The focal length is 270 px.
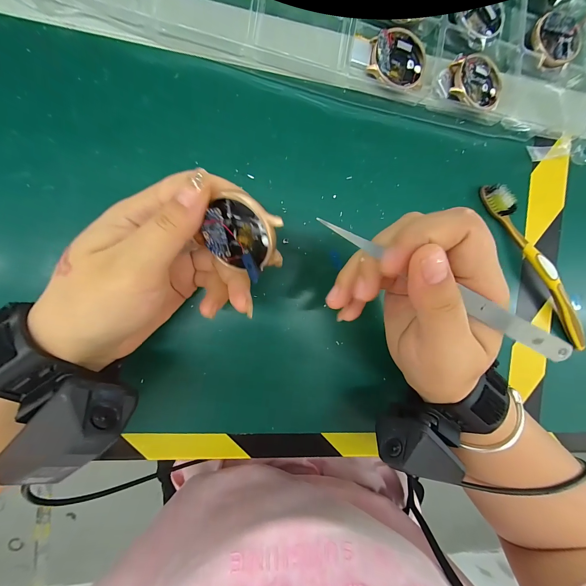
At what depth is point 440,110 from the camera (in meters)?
0.226

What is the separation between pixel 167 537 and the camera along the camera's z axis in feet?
0.638

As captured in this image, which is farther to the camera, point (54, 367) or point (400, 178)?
point (400, 178)

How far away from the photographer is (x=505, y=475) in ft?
0.632

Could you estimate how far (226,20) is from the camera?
19.7 cm

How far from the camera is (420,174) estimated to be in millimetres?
230

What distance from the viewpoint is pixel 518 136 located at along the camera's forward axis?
0.241m

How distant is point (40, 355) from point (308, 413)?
205 mm

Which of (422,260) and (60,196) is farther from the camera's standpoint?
(60,196)

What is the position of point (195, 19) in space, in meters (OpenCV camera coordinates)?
(-0.070, -0.194, 0.192)

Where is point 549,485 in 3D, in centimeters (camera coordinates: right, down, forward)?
(17.6, 13.2, 18.6)

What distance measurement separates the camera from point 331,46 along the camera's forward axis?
0.210m

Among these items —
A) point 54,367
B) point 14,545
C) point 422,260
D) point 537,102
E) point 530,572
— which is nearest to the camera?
point 422,260

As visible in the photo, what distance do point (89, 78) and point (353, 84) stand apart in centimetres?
19.2

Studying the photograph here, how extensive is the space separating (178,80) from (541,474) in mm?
382

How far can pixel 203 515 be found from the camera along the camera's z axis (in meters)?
0.211

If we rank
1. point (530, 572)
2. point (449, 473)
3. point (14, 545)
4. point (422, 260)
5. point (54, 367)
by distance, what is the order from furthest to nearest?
1. point (14, 545)
2. point (530, 572)
3. point (449, 473)
4. point (54, 367)
5. point (422, 260)

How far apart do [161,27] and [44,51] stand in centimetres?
7.9

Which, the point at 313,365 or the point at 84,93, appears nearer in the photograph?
the point at 84,93

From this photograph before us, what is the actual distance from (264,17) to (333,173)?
12.2 cm

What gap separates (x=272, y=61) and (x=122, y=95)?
11.1cm

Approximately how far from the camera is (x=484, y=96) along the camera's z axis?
233mm

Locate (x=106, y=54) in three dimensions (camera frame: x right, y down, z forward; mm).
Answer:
(-132, -169, 191)
